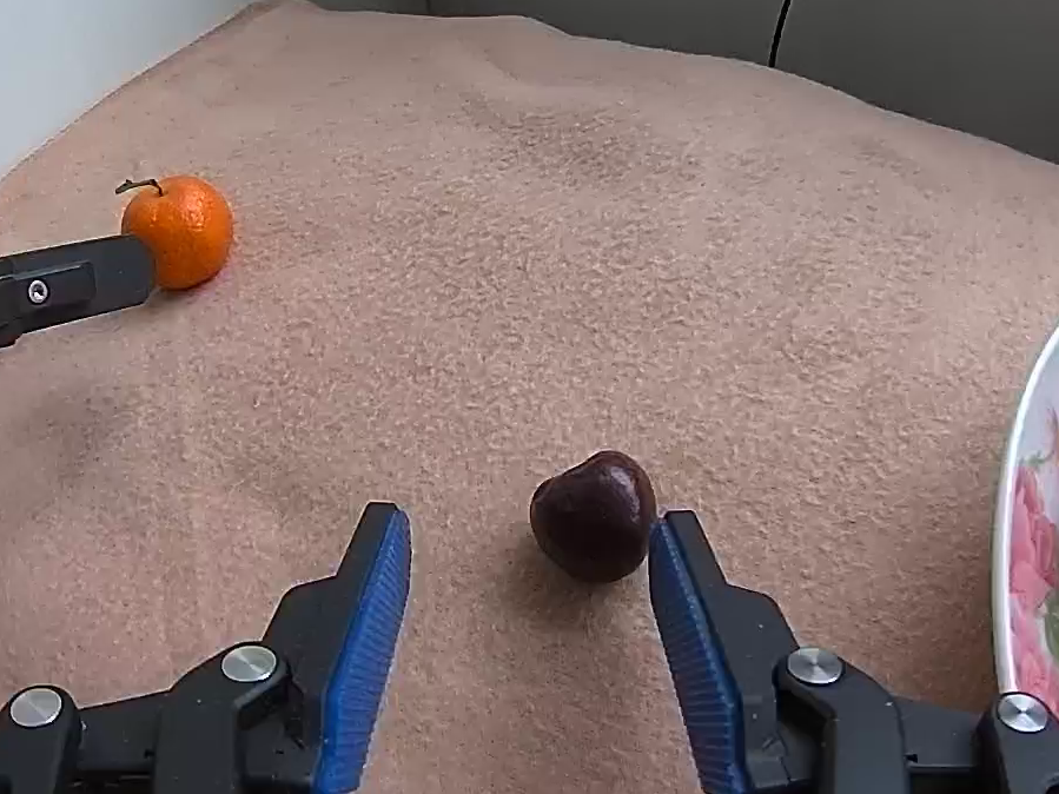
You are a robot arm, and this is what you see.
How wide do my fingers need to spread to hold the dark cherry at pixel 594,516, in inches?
I'd say 0.9 in.
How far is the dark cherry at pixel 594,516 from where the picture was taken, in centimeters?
It's roughly 12.8 cm from the lens.
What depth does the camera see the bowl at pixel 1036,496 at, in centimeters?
Roughly 10.2 cm.
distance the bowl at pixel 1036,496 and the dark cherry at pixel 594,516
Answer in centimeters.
My estimate is 8.2 cm.
